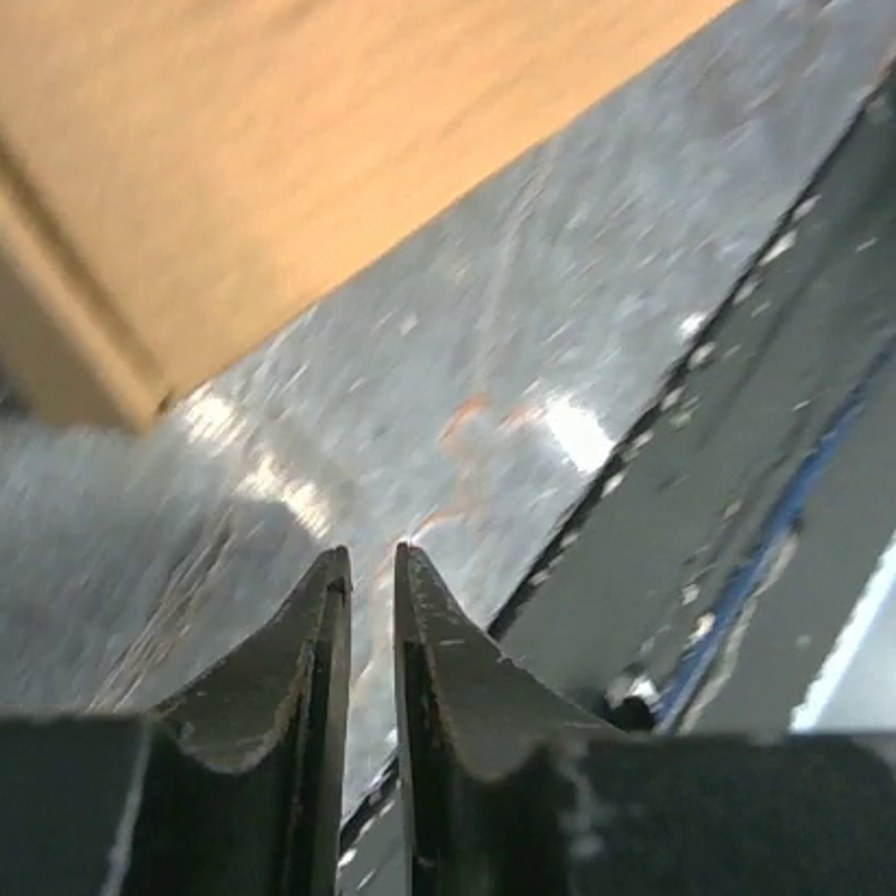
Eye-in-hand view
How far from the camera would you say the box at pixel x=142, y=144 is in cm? About 8.7 centimetres.
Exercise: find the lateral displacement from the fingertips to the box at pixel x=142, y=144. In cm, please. 2.2 centimetres left, approximately.
